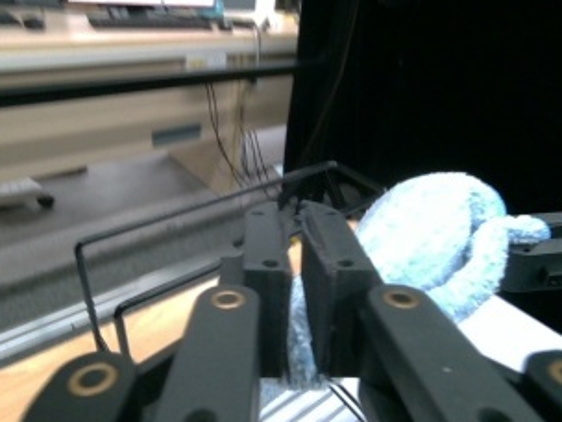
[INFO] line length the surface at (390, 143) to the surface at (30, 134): 126 cm
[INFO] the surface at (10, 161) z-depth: 119 cm
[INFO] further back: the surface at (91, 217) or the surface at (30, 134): the surface at (91, 217)
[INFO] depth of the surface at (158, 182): 195 cm
